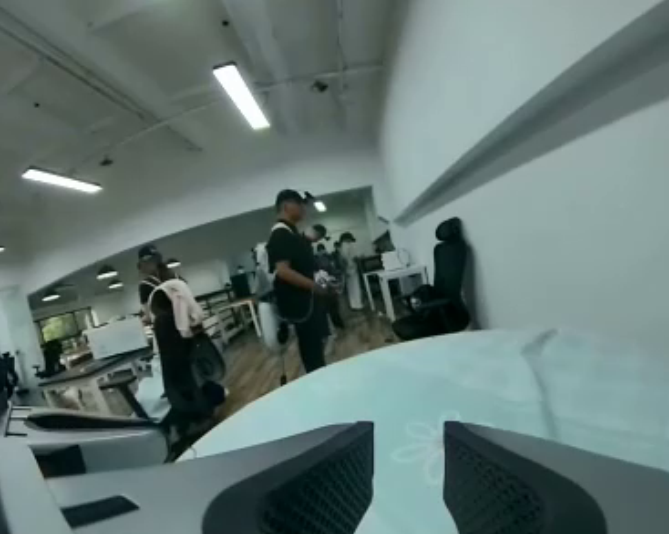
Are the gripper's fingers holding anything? No, they are empty.
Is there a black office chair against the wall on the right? Yes, a black office chair stands by the white wall.
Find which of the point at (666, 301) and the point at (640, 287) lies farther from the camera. point at (640, 287)
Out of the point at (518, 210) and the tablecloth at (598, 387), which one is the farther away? point at (518, 210)
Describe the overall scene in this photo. The photo shows a large indoor workspace with white walls, a wooden floor and long ceiling lights. Several people in dark clothes and caps are standing in the room among desks and chairs. In the foreground, two dark gripper fingers are above a surface with a pale green cover that has a flower design.
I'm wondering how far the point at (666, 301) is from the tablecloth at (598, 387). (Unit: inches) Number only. 20.1
